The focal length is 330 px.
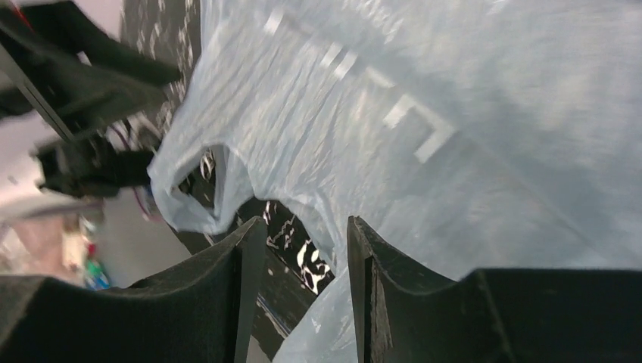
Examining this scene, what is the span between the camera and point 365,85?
0.24m

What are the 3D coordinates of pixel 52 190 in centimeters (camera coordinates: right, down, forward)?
(-34.0, 0.7, 41.0)

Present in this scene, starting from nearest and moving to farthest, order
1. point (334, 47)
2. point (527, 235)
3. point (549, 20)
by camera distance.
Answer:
point (549, 20)
point (527, 235)
point (334, 47)

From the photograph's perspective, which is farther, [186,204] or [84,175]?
[84,175]

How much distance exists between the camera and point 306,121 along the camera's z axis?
0.27 meters

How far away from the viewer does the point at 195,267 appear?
8.7cm

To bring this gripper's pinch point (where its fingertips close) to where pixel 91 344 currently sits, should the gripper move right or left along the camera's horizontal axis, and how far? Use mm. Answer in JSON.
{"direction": "left", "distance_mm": 21}

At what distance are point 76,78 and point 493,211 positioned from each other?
0.32 metres

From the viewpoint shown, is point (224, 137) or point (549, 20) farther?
point (224, 137)

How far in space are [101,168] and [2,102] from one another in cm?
17.0

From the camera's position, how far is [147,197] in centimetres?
58.5

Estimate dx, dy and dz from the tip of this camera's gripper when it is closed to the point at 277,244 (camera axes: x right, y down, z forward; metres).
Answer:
(-0.040, 0.047, 0.207)

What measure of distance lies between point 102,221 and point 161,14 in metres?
0.54

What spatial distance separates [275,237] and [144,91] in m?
0.19

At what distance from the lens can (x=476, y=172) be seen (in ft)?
0.66

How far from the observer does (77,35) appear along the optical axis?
302 millimetres

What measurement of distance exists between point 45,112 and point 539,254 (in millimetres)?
357

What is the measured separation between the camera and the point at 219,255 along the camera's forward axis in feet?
0.31

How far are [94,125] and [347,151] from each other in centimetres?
21.1

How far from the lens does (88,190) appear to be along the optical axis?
0.43 metres

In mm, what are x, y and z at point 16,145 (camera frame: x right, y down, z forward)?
(-594, -77, 632)

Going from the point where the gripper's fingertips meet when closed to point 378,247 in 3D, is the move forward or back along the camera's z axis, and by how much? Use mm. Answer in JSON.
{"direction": "back", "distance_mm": 46}

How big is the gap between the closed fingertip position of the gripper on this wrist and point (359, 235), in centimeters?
4.0

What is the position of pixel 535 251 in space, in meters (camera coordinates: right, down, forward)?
(0.118, 0.037, 0.180)

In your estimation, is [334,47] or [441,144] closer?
[441,144]

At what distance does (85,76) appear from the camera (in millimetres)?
255

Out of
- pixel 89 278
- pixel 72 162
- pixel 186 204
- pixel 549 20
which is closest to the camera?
pixel 549 20
